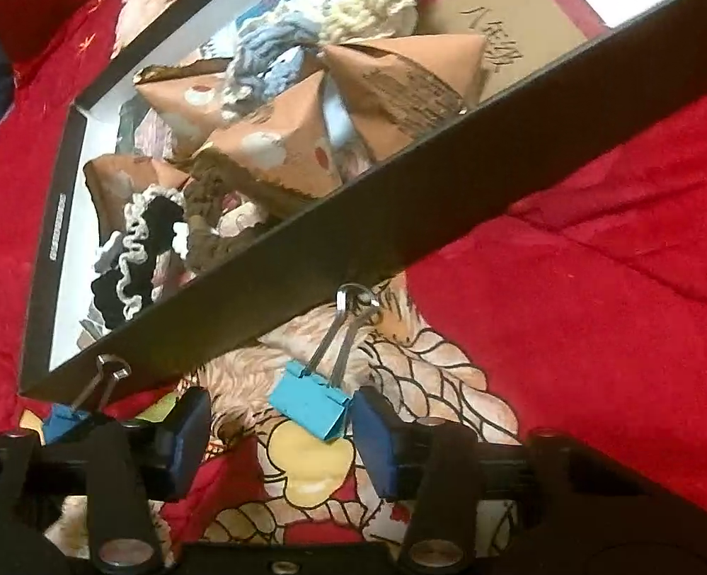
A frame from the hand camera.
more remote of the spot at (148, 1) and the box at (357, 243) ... The spot at (148, 1)
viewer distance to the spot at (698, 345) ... 112 millimetres
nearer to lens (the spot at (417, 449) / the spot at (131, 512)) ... The spot at (131, 512)
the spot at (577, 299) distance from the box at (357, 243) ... 65 millimetres
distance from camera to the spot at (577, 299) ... 135 millimetres
